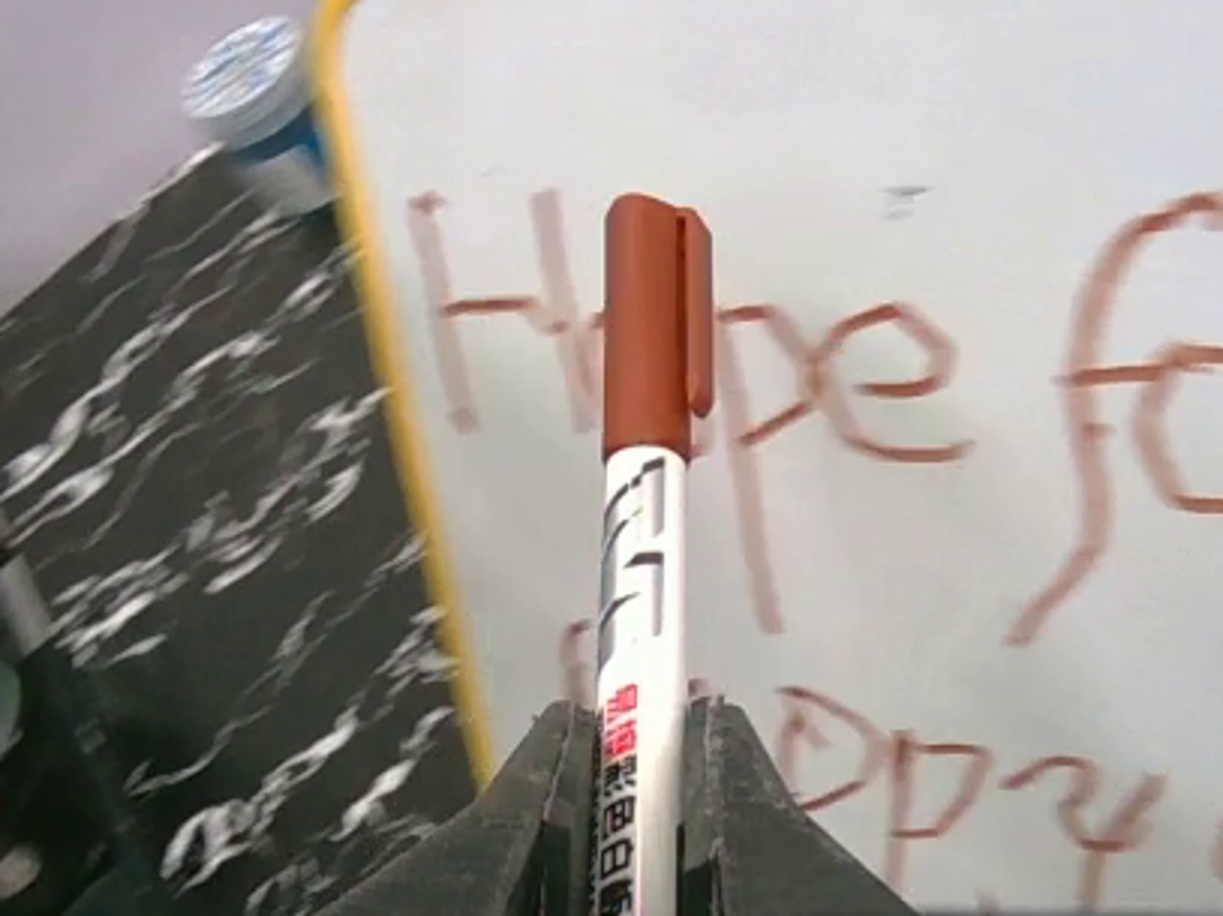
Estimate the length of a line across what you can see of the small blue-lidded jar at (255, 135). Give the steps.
Physical size ≈ 7.8 cm
Opposite edges: (234, 31), (269, 202)
Size in the image = √((269 - 234)² + (202 - 31)²) = 175 px
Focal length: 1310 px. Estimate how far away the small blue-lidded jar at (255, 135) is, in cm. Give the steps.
Distance from the camera = focal length · physical size / size in the image = 1310 · 7.8 / 175 = 58.4 cm
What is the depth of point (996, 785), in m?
0.283
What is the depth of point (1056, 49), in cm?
20.8
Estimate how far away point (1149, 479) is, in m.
0.233
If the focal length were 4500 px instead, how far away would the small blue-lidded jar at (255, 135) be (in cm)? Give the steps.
Distance from the camera = focal length · physical size / size in the image = 4500 · 7.8 / 175 = 200.6 cm
